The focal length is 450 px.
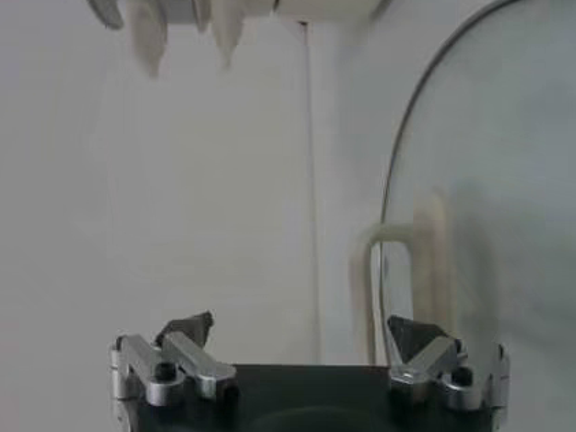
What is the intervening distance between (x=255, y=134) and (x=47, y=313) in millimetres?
361

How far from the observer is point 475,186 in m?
0.253

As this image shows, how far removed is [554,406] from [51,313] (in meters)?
0.572

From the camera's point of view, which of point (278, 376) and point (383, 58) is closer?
point (278, 376)

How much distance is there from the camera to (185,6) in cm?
30.4

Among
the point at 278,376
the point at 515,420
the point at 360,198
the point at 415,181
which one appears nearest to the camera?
the point at 278,376

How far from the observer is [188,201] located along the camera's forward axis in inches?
23.90

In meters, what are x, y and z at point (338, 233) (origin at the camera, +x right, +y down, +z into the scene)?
(0.058, 0.020, 0.521)

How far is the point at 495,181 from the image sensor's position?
23.5 cm

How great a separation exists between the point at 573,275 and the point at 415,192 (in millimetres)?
144

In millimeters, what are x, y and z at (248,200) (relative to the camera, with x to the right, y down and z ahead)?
(-55, -22, 619)

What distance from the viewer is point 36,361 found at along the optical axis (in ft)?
1.886

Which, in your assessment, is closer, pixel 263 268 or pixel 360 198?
pixel 360 198

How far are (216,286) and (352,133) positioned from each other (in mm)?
286

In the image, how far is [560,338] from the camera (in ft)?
0.644

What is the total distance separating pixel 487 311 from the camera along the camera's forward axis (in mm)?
247

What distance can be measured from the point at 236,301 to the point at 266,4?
401mm

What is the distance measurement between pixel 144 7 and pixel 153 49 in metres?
0.029

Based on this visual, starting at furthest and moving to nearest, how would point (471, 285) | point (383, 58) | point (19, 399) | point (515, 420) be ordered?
point (19, 399) → point (383, 58) → point (471, 285) → point (515, 420)

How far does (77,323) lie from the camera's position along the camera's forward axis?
583 millimetres

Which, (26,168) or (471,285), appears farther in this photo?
(26,168)

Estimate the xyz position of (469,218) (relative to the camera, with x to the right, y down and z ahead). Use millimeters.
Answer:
(105, 1, 260)

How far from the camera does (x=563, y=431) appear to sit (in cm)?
19.7
